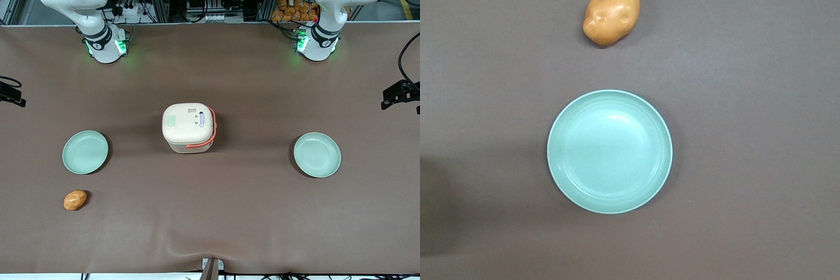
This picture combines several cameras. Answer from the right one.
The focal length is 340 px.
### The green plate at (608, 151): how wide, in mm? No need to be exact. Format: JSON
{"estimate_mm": 202}

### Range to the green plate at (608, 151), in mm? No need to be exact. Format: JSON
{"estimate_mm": 558}

